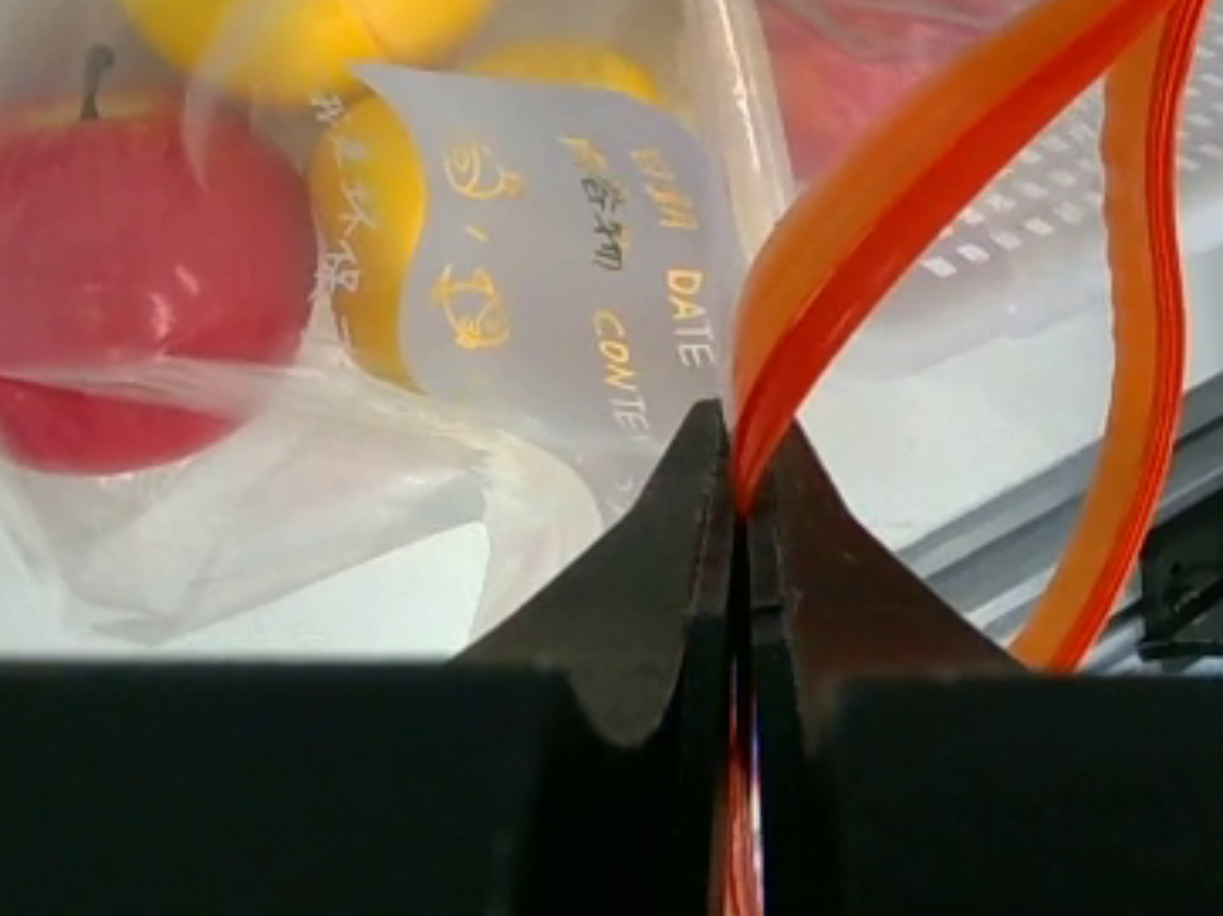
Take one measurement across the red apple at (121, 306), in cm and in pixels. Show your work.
True size ≈ 7.4 cm
Edge pixels: (26, 105), (189, 450)
Size in pixels = sqrt((189 - 26)^2 + (450 - 105)^2) = 382 px
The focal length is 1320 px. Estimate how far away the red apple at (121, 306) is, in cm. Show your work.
Distance from the camera = focal length * true size / size in pixels = 1320 * 7.4 / 382 = 25.6 cm
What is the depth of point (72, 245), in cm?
23.8
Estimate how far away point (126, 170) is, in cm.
24.1
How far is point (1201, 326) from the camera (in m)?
0.51
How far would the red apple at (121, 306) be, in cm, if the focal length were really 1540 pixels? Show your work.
Distance from the camera = focal length * true size / size in pixels = 1540 * 7.4 / 382 = 29.8 cm
